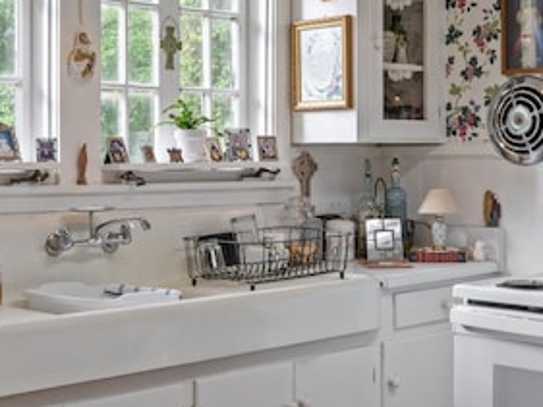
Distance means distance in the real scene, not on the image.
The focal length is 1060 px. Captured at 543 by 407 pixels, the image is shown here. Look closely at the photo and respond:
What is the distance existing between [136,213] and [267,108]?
81cm

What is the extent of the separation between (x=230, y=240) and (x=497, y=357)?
99 centimetres

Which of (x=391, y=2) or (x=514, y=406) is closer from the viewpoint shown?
(x=514, y=406)

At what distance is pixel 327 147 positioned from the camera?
4.15 meters

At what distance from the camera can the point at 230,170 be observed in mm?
3813

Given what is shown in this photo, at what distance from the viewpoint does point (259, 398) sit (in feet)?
10.1

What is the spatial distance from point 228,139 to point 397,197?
0.78 metres

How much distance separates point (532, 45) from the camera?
12.9 feet

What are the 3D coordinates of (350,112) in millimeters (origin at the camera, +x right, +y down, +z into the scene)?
(292, -334, 3876)

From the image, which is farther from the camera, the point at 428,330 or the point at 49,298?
the point at 428,330

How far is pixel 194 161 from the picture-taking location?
368 cm

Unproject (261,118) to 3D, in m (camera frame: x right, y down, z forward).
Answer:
(-0.04, -0.33, 4.03)

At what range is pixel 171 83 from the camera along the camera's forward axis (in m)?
3.75

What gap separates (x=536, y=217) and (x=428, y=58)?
76 cm

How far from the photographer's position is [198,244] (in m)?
3.52

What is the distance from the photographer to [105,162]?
3461 mm

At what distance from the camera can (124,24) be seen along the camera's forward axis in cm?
361

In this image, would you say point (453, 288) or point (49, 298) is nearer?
point (49, 298)

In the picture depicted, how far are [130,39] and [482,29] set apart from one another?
1397 millimetres

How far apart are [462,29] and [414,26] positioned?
0.20 meters

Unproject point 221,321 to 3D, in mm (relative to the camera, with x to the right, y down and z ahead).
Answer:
(-139, 325, 2949)
